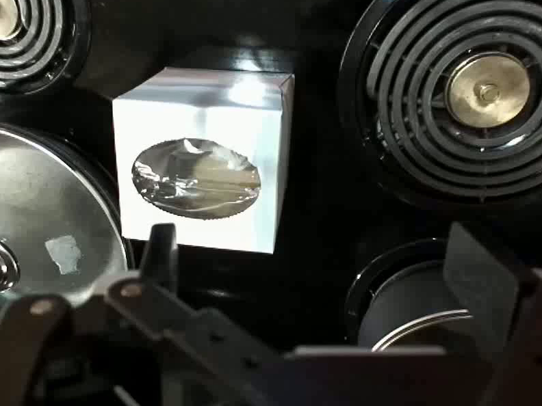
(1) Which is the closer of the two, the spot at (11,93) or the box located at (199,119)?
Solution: box located at (199,119)
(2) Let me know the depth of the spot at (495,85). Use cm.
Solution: 42.8
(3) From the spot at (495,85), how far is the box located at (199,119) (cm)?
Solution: 24.9
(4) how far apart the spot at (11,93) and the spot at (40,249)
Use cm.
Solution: 16.2
